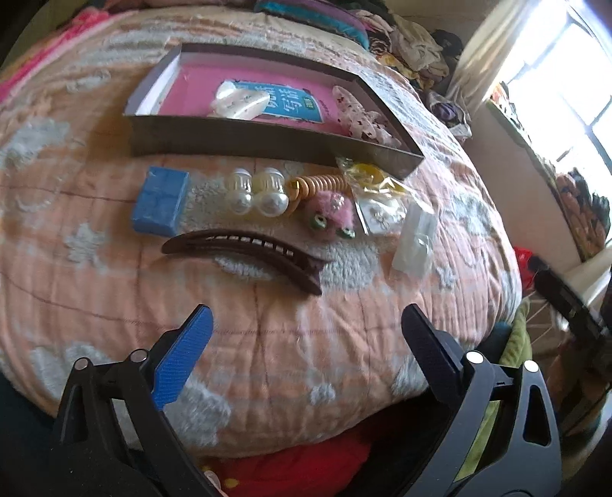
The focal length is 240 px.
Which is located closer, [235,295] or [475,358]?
[475,358]

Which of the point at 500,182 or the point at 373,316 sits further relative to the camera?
the point at 500,182

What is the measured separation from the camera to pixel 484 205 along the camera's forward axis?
1.164 ft

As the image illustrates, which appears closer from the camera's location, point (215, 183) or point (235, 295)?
point (235, 295)

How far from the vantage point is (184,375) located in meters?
0.07

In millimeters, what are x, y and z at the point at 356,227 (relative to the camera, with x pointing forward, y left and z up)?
(188, -41, 13)

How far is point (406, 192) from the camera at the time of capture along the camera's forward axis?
220 millimetres

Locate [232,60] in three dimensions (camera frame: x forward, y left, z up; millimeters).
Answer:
(260, 108, 273)

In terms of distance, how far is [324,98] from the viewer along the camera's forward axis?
297mm

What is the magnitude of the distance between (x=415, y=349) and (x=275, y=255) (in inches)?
3.78

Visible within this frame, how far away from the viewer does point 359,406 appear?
15.3 cm

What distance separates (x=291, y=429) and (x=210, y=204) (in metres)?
0.17

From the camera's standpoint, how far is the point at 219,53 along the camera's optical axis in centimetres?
24.5

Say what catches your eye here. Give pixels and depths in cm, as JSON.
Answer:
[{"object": "brown hair clip", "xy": [245, 249], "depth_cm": 14.4}, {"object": "shallow box", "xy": [268, 142], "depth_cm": 17.7}, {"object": "blue block", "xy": [161, 207], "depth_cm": 12.0}]

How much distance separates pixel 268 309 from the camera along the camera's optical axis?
14.2 cm

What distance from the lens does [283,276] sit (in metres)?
0.15

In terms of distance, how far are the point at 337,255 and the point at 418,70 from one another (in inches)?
72.85

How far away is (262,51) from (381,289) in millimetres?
361
